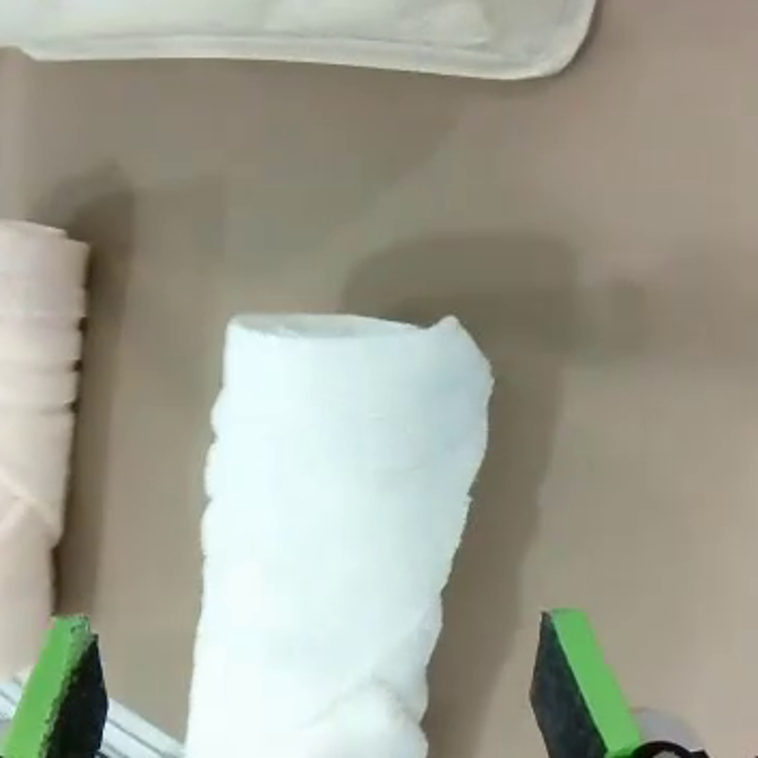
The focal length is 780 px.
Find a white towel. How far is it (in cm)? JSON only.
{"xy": [352, 418], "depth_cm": 20.2}
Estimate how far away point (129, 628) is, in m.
0.366
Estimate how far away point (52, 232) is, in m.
0.329
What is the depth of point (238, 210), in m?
0.297
